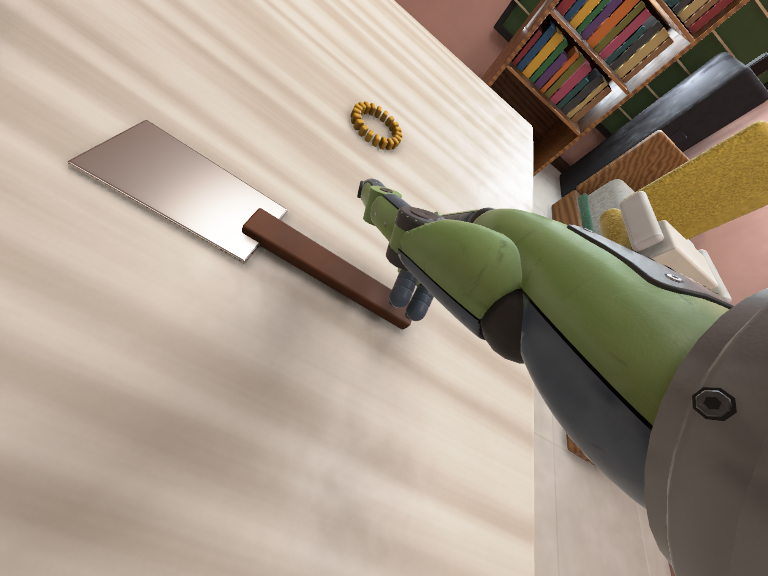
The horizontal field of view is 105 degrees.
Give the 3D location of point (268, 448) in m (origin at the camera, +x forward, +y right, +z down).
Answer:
(0.161, -0.063, 0.088)

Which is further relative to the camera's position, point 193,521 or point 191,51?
point 191,51

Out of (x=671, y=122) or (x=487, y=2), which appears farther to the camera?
(x=487, y=2)

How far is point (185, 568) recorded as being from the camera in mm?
128

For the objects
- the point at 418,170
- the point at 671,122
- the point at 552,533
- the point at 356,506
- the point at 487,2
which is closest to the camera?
the point at 356,506

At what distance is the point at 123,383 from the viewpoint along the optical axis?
0.470 ft

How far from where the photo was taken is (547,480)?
126.1 centimetres

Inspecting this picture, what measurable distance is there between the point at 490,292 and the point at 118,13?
14.22 inches

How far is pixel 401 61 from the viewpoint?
17.93 inches

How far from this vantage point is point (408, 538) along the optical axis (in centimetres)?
17.5

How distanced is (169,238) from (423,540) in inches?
9.51

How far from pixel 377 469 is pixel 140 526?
0.116 meters

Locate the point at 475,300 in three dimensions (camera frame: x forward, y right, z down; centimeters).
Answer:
(8.2, 2.6, 0.3)

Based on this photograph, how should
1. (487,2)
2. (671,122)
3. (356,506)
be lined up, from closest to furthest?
(356,506)
(671,122)
(487,2)

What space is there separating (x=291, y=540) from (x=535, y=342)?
0.537 feet

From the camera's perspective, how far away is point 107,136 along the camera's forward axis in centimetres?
19.0

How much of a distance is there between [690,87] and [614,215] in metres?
1.737

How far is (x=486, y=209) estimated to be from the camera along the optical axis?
12.4 centimetres

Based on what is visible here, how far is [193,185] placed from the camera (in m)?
0.200

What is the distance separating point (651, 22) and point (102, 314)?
116.21 inches

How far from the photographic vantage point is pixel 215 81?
25.4 cm

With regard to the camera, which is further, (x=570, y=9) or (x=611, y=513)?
(x=570, y=9)

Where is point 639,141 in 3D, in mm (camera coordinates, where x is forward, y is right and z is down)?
(2269, 1970, -1130)
